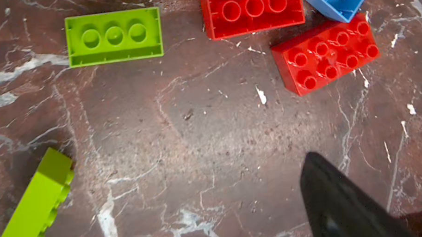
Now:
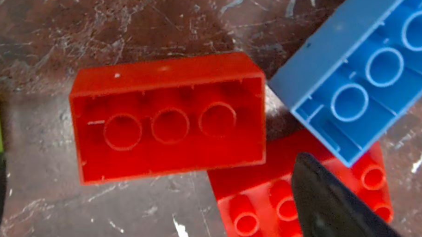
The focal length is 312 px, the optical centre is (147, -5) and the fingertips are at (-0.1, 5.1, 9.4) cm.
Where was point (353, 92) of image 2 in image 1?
out of view
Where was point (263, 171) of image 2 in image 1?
[305, 35]
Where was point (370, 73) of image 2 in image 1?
out of view
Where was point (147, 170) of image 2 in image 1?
[245, 30]
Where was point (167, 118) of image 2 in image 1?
[252, 2]
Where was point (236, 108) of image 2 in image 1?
out of view
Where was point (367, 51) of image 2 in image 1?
out of view
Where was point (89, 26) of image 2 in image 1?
out of view
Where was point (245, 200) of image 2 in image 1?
[297, 50]
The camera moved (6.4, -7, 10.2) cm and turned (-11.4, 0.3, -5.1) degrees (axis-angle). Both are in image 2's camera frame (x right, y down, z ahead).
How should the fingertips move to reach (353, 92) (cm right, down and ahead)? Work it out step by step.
In image 1: out of view, so can't triangulate
Depth by eye ≈ 11.0 cm
Right of the camera ≈ 7.3 cm
Down from the camera ≈ 3.2 cm
Offset = (right, down, depth) - fingertips = (7.3, 3.2, 11.0) - (-0.1, 5.1, 9.4) = (7.4, -1.9, 1.6) cm
Would the fingertips close on that exact spot? no
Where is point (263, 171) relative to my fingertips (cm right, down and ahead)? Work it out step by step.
In image 1: (305, 35)
Lens distortion: small
With the camera's turn undone = (305, 35) rotated by (11.4, -0.3, 5.1) degrees = (300, -14)
Disparity in y = -14 - 171 = -185 px
Pixels from centre = -14 - (-5) = -9 px
Depth = (focal length * move down - pixels from centre * move ahead) / disparity = (312 * (-7) - (-9) * 10.2) / (-185) = (-2184 - (-91.8)) / (-185) = -2092.2 / (-185) = 11.3 cm
Right of the camera ≈ 4.2 cm
Down from the camera ≈ 6.0 cm
Offset = (right, down, depth) - fingertips = (4.2, 6.0, 11.3) - (-0.1, 5.1, 9.4) = (4.3, 0.9, 1.9) cm
Would the fingertips close on that exact spot? maybe
